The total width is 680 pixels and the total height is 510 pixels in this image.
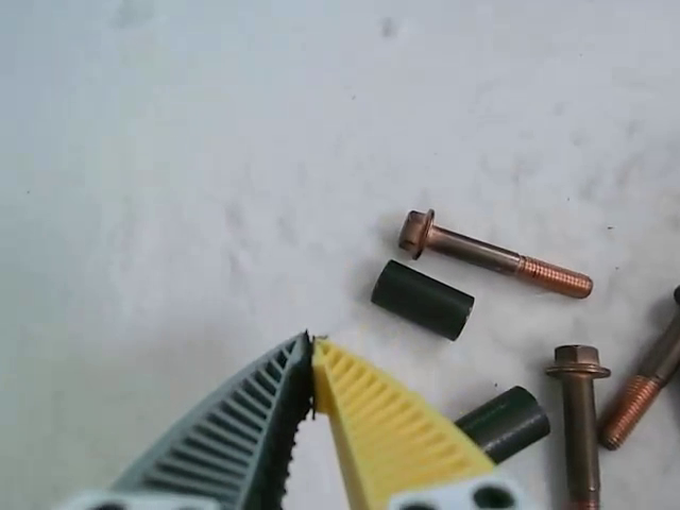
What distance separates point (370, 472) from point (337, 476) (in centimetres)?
8.2

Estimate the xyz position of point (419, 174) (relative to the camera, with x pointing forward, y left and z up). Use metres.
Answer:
(0.207, -0.033, 0.036)

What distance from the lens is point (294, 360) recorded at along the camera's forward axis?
117 millimetres

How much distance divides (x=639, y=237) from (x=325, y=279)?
0.126 meters

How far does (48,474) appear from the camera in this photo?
0.536ft

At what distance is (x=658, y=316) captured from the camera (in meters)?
0.179

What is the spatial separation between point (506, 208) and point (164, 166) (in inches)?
5.93

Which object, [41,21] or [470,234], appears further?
[41,21]

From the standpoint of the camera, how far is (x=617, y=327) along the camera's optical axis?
0.178 m

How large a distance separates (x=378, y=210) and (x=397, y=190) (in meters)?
0.013

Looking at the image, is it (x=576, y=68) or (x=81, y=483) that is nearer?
(x=81, y=483)

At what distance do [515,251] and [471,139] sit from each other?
0.056 metres

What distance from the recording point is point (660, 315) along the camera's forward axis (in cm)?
17.9

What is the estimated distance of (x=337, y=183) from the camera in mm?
207

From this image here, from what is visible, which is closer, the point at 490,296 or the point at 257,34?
the point at 490,296

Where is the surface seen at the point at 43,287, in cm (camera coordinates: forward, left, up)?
(19.3, 12.0, -1.2)

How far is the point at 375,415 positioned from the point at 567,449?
0.304ft

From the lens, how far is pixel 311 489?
159 millimetres

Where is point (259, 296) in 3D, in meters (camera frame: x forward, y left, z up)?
(0.187, 0.032, -0.015)

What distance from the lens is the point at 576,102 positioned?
0.727 ft

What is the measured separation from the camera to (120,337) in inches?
7.19
